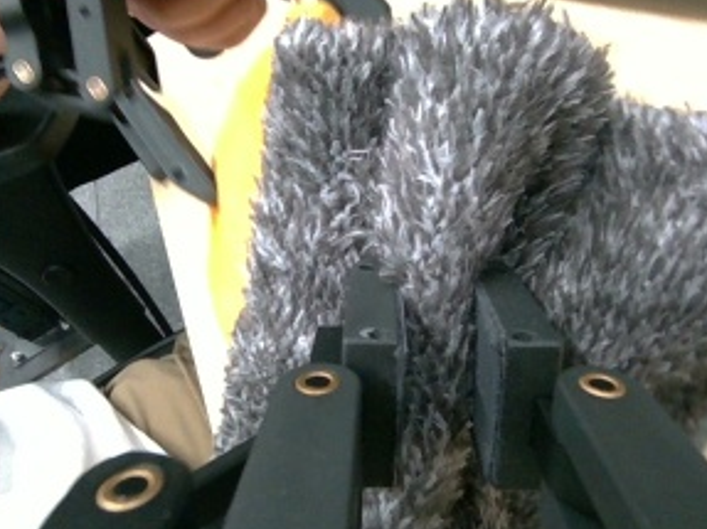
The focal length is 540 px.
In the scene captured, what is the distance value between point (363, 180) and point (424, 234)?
0.01m

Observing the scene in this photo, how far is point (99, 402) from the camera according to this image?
1.150 feet

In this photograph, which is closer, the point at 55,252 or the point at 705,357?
the point at 705,357

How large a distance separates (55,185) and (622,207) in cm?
41.3

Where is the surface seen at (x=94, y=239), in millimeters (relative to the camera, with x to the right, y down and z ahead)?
(-219, -21, 463)

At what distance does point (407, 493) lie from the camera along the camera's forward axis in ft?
0.28

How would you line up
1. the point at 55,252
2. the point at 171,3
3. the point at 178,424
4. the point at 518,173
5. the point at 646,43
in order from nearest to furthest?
the point at 518,173 → the point at 171,3 → the point at 646,43 → the point at 178,424 → the point at 55,252

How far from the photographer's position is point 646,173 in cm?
8.0

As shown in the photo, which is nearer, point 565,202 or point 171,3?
point 565,202

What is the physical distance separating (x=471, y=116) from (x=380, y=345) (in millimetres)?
33

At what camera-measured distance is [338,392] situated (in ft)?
0.21

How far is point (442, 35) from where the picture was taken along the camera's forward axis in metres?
0.07

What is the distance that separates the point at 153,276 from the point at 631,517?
143.3cm

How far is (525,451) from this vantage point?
72 millimetres

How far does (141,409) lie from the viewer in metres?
0.35

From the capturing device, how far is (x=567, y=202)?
0.09 meters

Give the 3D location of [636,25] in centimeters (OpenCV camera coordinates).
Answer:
(14.5, -12.2, 26.5)

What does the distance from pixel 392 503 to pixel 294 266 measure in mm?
41

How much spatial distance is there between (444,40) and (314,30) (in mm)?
20

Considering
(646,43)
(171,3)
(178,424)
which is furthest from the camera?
(178,424)

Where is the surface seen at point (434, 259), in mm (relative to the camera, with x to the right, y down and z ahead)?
(12, -1, 79)

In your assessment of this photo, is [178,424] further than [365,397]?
Yes

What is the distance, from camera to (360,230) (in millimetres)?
87
